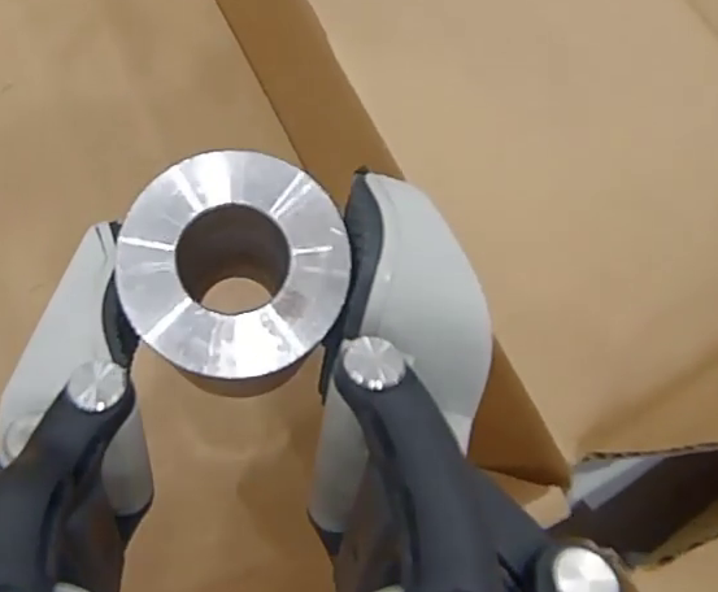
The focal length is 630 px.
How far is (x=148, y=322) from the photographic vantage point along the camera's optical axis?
97mm

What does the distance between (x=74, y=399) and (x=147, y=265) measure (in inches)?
1.02

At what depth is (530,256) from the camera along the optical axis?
0.167 m

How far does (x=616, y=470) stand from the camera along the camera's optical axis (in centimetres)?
14.9

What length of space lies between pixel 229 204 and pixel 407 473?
0.173 ft

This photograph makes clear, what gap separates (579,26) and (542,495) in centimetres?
16.5

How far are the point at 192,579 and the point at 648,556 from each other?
129mm

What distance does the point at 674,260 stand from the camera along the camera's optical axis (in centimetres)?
19.0

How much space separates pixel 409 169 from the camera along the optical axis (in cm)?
16.2

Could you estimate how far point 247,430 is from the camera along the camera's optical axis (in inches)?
8.20

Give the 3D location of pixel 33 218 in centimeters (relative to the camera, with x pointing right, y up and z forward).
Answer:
(-12.1, 2.8, 21.3)

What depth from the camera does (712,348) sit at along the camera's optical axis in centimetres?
18.1

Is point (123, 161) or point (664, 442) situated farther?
point (123, 161)

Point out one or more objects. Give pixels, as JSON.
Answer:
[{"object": "metal ring", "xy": [233, 284]}]

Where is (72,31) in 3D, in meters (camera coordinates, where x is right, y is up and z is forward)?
(-0.118, 0.108, 0.230)

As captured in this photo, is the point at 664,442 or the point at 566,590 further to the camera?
the point at 664,442

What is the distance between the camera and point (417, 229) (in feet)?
0.355
